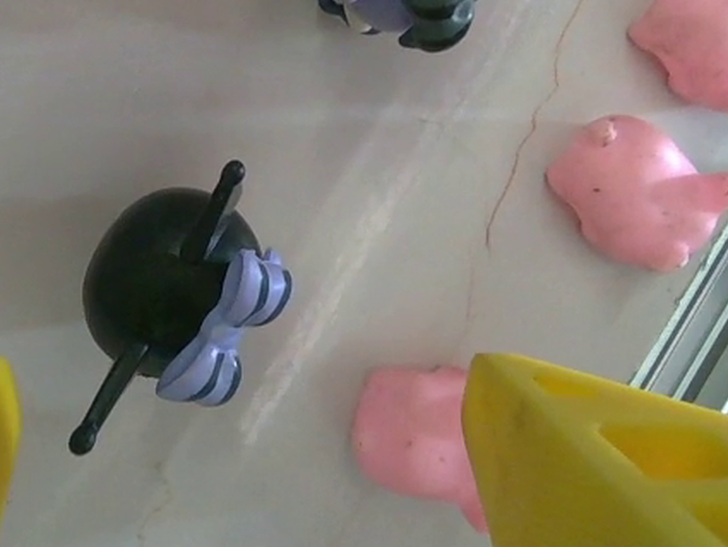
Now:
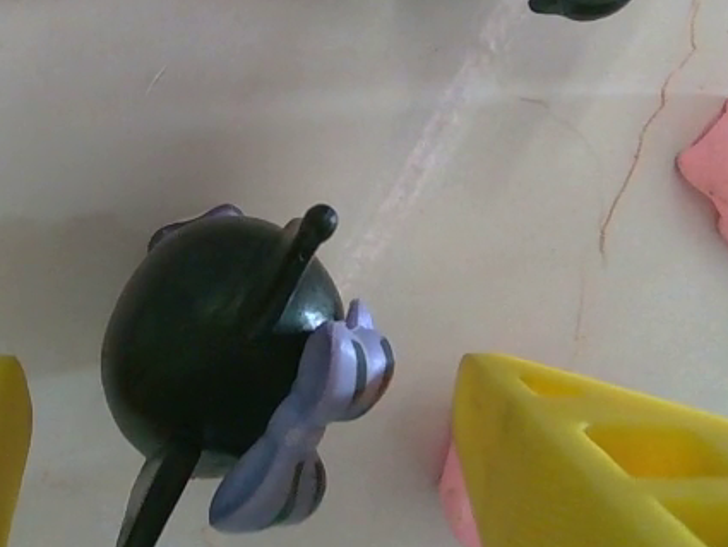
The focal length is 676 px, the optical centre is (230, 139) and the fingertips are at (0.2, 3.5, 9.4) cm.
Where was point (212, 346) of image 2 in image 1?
[163, 270]
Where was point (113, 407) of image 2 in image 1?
[93, 320]
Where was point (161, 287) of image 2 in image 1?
[127, 232]
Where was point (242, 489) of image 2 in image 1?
[180, 367]
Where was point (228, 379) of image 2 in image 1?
[173, 294]
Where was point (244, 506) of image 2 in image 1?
[179, 378]
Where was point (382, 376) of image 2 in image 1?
[281, 295]
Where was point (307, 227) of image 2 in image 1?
[224, 175]
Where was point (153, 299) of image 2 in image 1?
[123, 238]
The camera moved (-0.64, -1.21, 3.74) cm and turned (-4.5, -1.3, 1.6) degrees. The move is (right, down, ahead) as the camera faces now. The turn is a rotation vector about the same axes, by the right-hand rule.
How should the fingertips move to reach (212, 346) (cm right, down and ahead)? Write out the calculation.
Same point in image 1: (163, 270)
Lens distortion: small
With the camera's turn undone = (163, 270) rotated by (4.5, 1.3, -1.6) degrees = (182, 217)
Shift in y = 217 − 346 = -129 px
Pixels from centre = 217 − 139 = 78 px
Depth = (focal length × move down − pixels from centre × move ahead) / shift = (676 × (-1.21) − 78 × 3.74) / (-129) = (-817.96 − 291.72) / (-129) = -1109.68 / (-129) = 8.6 cm
Right of the camera = (x − centre x) × depth / focal length = (212 − 230) × 8.6 / 676 = -0.2 cm
Down from the camera = (y − centre y) × depth / focal length = (346 − 139) × 8.6 / 676 = 2.6 cm
Offset = (right, down, depth) − fingertips = (-0.2, 2.6, 8.6) − (0.2, 3.5, 9.4) = (-0.4, -0.9, -0.8) cm
Would the fingertips close on that exact spot? maybe
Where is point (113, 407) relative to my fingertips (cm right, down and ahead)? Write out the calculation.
Same point in image 1: (93, 320)
Lens distortion: small
With the camera's turn undone = (93, 320) rotated by (4.5, 1.3, -1.6) degrees = (115, 267)
Shift in y = 267 − 407 = -140 px
Pixels from centre = 267 − 139 = 128 px
Depth = (focal length × move down − pixels from centre × move ahead) / shift = (676 × (-1.21) − 128 × 3.74) / (-140) = (-817.96 − 478.72) / (-140) = -1296.68 / (-140) = 9.3 cm
Right of the camera = (x − centre x) × depth / focal length = (113 − 230) × 9.3 / 676 = -1.6 cm
Down from the camera = (y − centre y) × depth / focal length = (407 − 139) × 9.3 / 676 = 3.7 cm
Offset = (right, down, depth) − fingertips = (-1.6, 3.7, 9.3) − (0.2, 3.5, 9.4) = (-1.8, 0.2, -0.1) cm
Would the fingertips close on that exact spot? yes
